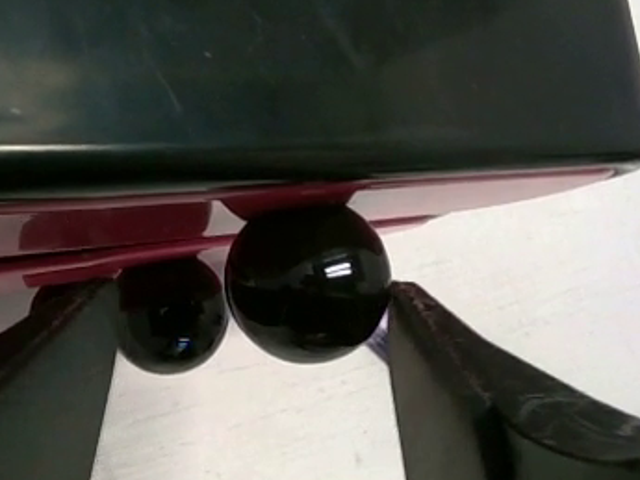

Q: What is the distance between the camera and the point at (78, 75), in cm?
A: I'd say 8.0 cm.
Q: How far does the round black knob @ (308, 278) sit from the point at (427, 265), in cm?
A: ~25.7 cm
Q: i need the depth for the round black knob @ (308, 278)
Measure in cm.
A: Its depth is about 13.2 cm.
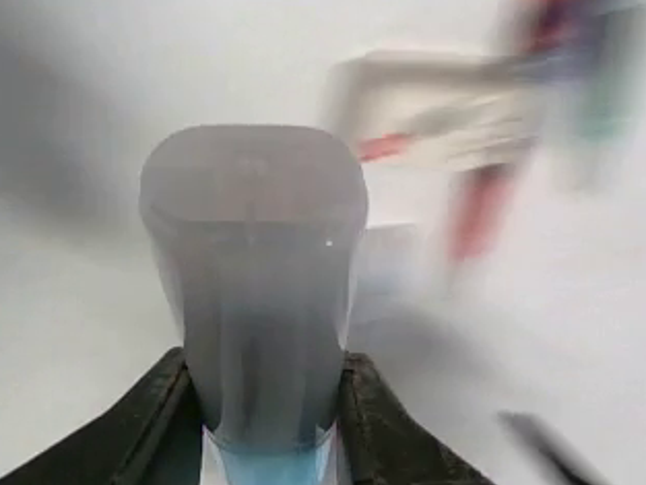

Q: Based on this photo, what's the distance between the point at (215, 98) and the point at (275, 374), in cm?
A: Straight line: 12.8 cm.
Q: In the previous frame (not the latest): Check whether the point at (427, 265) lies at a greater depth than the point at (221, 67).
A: yes
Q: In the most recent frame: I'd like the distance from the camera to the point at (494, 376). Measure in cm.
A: Approximately 39.8 cm.
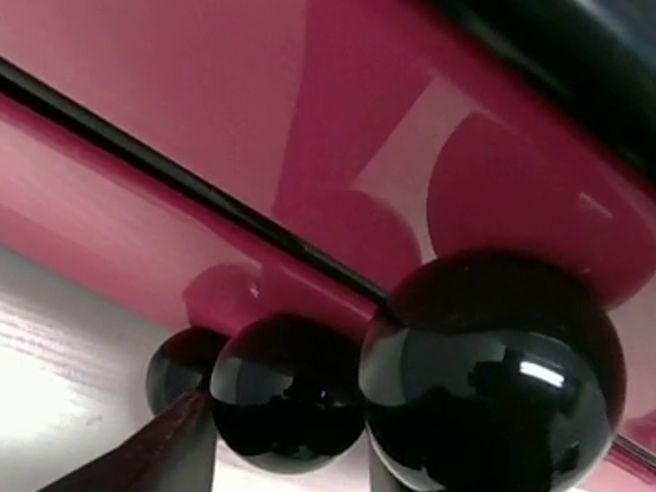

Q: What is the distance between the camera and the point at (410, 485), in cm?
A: 9.0 cm or so.
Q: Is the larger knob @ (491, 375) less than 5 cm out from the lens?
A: no
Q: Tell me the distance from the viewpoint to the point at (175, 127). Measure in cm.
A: About 9.8 cm from the camera.
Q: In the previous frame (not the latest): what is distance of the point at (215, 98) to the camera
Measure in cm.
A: Roughly 23.6 cm.
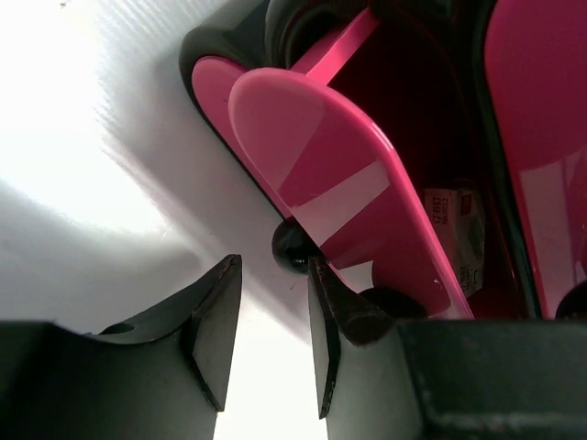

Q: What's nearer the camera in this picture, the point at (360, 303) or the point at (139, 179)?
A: It's the point at (360, 303).
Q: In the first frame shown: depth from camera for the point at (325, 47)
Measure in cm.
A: Close to 10.4 cm.
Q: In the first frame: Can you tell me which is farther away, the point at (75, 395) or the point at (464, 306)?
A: That's the point at (464, 306).
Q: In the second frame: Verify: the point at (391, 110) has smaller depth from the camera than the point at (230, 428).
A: no
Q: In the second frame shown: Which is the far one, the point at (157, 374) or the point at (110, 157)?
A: It's the point at (110, 157).
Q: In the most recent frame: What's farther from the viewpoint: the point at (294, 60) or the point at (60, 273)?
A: The point at (60, 273).
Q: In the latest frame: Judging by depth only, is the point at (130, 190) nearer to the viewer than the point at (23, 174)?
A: no
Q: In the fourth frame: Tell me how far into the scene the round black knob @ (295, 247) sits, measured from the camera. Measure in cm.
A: Looks like 15.6 cm.
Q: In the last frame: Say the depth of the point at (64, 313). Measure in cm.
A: I'd estimate 14.4 cm.
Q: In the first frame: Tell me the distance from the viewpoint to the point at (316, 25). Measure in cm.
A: Its depth is about 10.4 cm.
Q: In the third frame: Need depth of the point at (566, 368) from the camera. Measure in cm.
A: Depth: 8.3 cm.
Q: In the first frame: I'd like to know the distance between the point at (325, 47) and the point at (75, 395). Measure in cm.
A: Around 6.9 cm, point to point.
